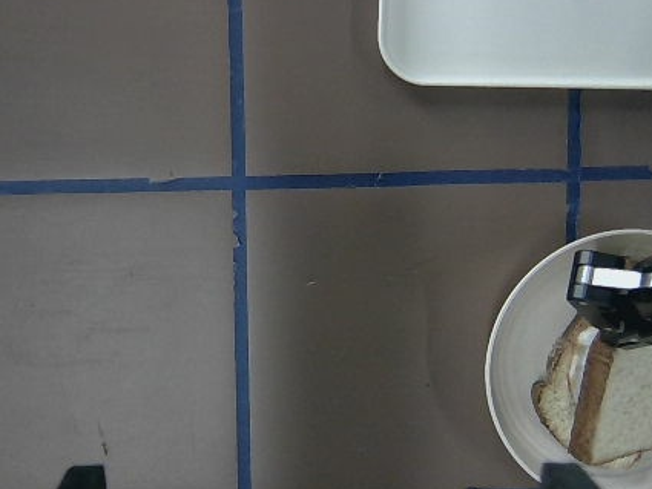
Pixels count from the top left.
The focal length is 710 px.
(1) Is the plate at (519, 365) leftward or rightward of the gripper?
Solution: right
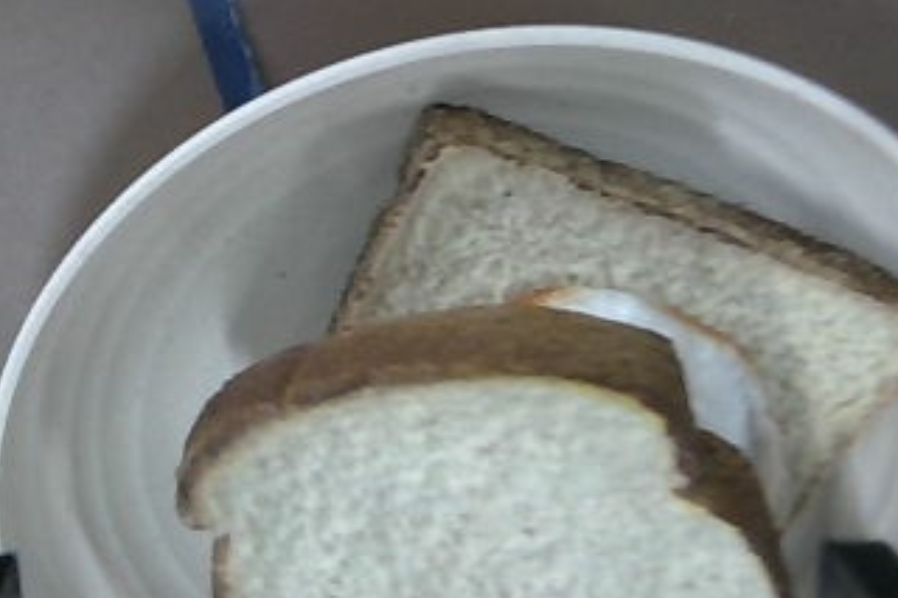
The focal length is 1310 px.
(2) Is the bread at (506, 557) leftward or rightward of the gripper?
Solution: right
